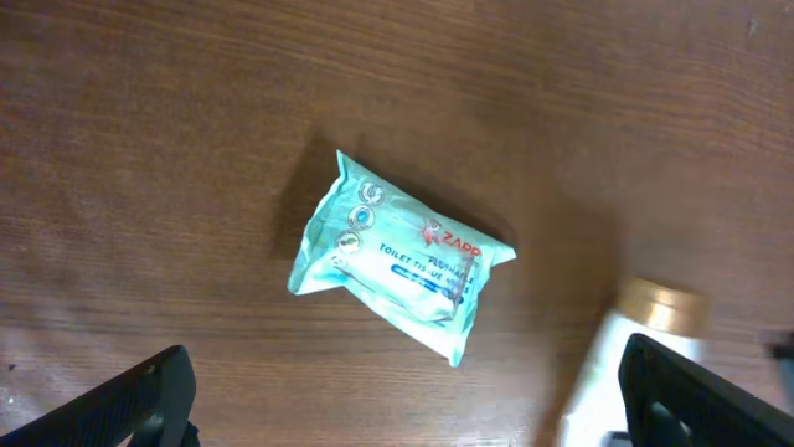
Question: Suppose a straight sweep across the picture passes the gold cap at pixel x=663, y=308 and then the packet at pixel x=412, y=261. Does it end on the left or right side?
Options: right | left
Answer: left

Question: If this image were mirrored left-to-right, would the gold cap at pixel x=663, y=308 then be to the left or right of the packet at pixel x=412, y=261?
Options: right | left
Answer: left

